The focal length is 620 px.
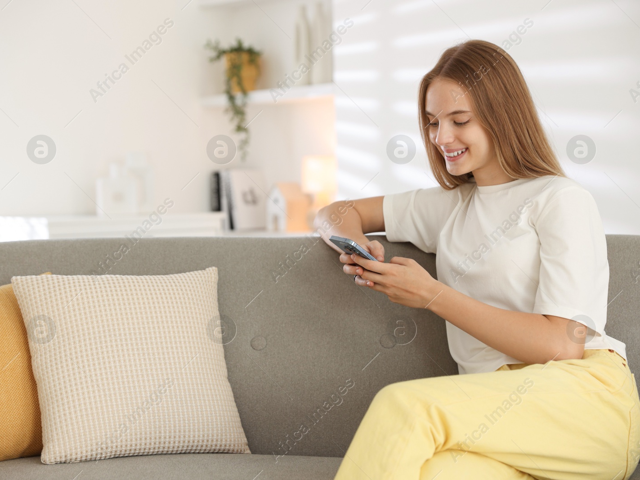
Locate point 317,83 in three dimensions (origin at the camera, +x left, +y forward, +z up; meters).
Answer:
(0.01, 3.72, 0.93)

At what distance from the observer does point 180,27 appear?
3909 mm

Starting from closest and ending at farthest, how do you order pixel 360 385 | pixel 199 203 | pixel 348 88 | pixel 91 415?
pixel 91 415 < pixel 360 385 < pixel 348 88 < pixel 199 203

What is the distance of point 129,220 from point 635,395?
2585 millimetres

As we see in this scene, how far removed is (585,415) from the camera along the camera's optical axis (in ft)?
3.44

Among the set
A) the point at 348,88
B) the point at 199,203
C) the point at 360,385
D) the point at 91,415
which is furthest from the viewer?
the point at 199,203

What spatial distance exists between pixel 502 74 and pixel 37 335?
1085mm

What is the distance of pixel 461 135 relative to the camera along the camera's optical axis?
1.31 meters

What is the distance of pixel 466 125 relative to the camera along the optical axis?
4.29ft

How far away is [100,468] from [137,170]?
2531mm

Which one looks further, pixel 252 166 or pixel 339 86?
pixel 252 166

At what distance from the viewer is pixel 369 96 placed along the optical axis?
128 inches

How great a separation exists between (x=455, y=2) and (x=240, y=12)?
1.75m

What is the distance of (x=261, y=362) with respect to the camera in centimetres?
148

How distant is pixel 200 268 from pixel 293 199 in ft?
7.68

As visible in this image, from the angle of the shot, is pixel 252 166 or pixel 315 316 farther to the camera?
pixel 252 166

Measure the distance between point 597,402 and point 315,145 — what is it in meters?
3.15

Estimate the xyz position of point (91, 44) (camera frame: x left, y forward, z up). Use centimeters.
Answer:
(127, 345, 109)

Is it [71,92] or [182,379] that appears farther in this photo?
[71,92]

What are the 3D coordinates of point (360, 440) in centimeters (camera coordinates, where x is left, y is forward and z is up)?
(-6, 97, -31)

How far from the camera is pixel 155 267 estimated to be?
1531 millimetres

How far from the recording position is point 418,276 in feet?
3.93

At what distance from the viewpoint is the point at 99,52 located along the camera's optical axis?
349cm
